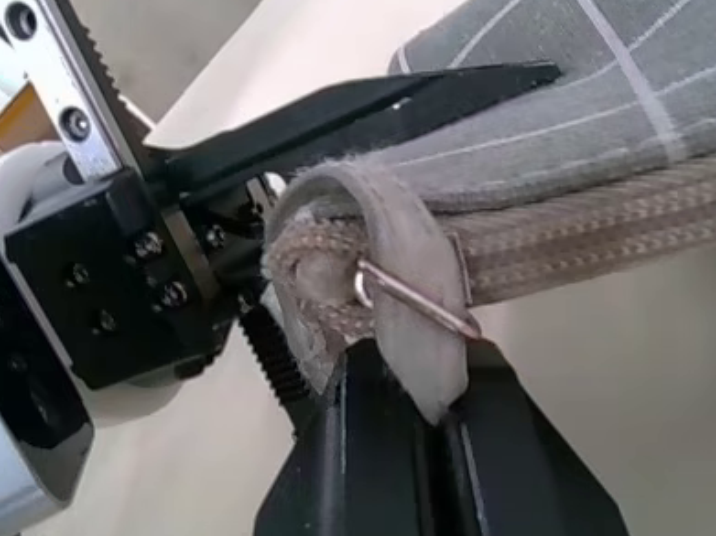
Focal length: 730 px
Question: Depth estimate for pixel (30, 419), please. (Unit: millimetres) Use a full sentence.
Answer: The distance between the lens and pixel (30, 419) is 102 millimetres.

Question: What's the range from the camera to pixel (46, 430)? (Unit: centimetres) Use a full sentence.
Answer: The range from the camera to pixel (46, 430) is 10.6 centimetres.

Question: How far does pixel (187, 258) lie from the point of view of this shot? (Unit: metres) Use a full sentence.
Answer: The range from the camera to pixel (187, 258) is 0.126 metres.

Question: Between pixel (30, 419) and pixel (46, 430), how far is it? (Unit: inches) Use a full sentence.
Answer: The estimated distance from pixel (30, 419) to pixel (46, 430) is 0.2 inches.

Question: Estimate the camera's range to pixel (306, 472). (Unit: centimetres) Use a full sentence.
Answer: From the lens, pixel (306, 472) is about 6.5 centimetres away.

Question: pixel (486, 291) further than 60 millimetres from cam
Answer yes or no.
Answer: Yes.

